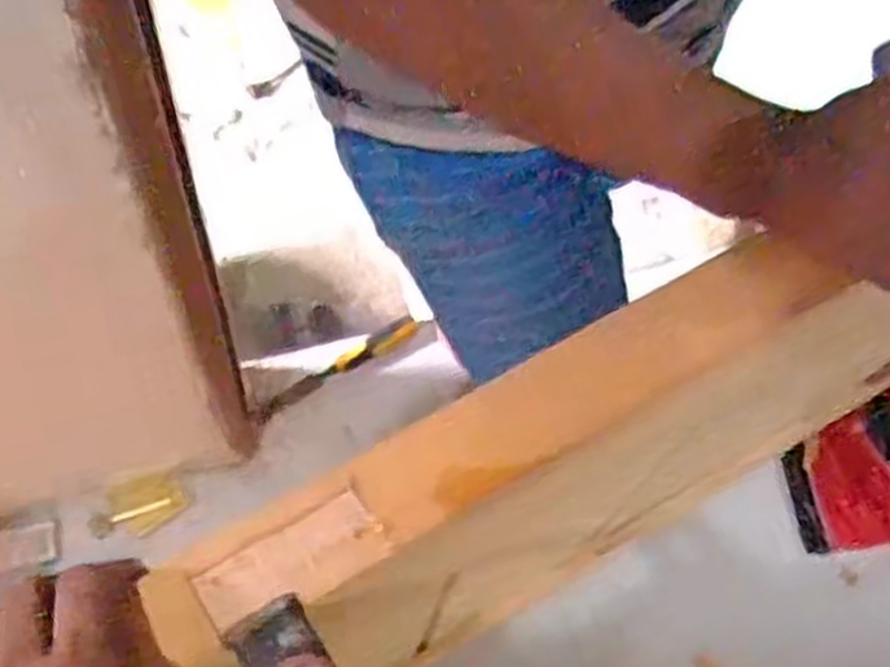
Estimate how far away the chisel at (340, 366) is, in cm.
127.9
